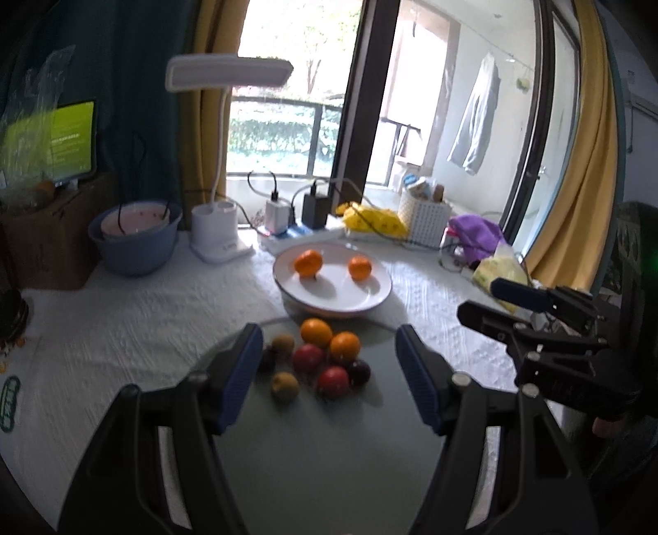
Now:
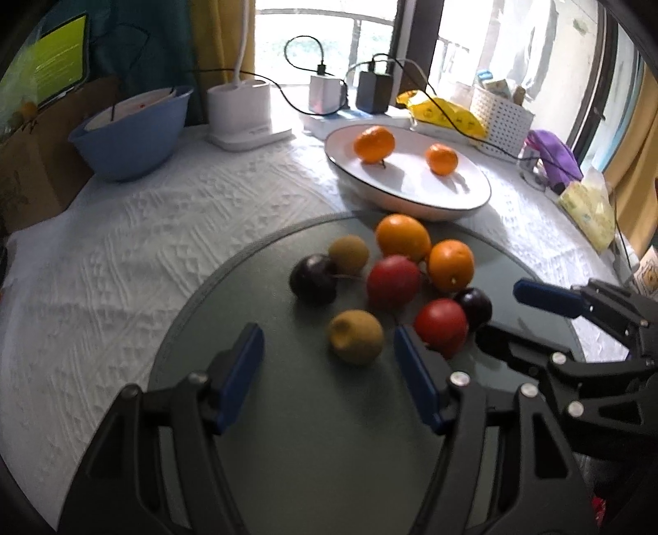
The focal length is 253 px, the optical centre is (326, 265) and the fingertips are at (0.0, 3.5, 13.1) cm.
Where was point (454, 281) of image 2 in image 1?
[342, 357]
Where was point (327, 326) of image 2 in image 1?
[270, 381]
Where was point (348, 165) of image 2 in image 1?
[289, 280]
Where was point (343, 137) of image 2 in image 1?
[287, 258]
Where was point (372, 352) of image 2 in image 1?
[293, 393]
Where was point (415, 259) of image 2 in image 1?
[322, 346]
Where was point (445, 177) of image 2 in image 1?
[361, 281]
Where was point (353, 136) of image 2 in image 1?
[293, 257]
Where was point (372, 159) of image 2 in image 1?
[307, 274]
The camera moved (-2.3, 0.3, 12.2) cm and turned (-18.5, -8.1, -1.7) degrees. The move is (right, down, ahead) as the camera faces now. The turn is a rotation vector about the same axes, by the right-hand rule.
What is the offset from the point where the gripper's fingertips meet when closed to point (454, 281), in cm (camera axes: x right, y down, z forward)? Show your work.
Match in image 1: (342, 357)
Lens distortion: too large to triangulate
Depth by eye ≈ 13.1 cm
Right of the camera ≈ 7.3 cm
Down from the camera ≈ 0.9 cm
From the fingertips = (right, down, depth) - fingertips = (7.3, 0.9, 13.1) - (0.0, 3.5, 13.1) = (7.3, -2.6, 0.0) cm
Would closing now pinch that exact spot? no
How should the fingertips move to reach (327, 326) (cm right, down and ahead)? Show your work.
Match in image 1: (270, 381)
Lens distortion: too large to triangulate
Depth by eye ≈ 13.4 cm
Right of the camera = (x - centre x) × depth / focal length = (327 - 326) × 13.4 / 253 = 0.1 cm
Down from the camera = (y - centre y) × depth / focal length = (326 - 265) × 13.4 / 253 = 3.2 cm
From the fingertips = (right, down, depth) - fingertips = (0.1, 3.2, 13.4) - (0.0, 3.5, 13.1) = (0.1, -0.3, 0.3) cm
Would closing now pinch that exact spot? yes
